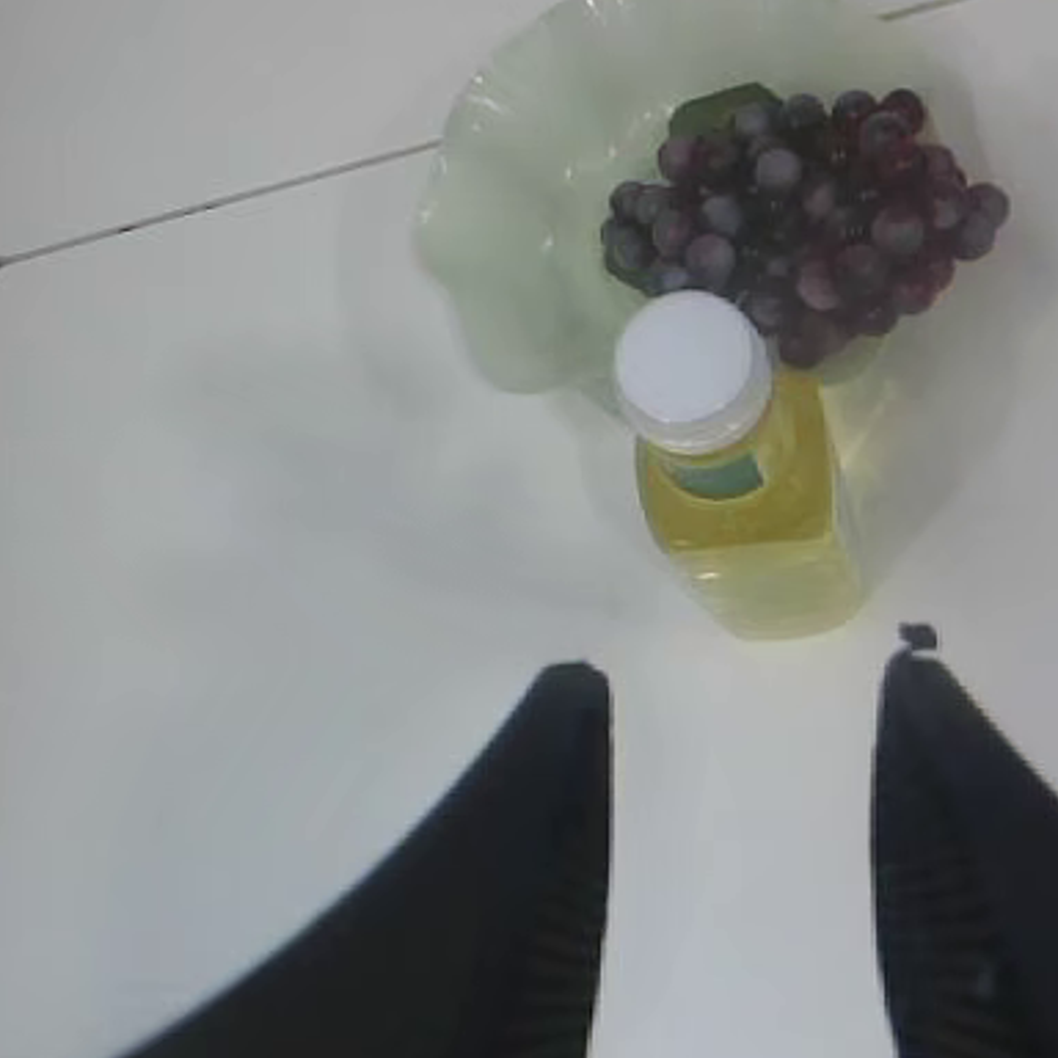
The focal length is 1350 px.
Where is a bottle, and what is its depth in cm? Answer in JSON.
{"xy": [734, 455], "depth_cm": 37.2}
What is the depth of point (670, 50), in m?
0.61
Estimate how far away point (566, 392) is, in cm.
58.6
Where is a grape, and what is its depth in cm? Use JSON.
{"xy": [778, 166], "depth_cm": 51.4}
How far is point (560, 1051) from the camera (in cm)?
9.4
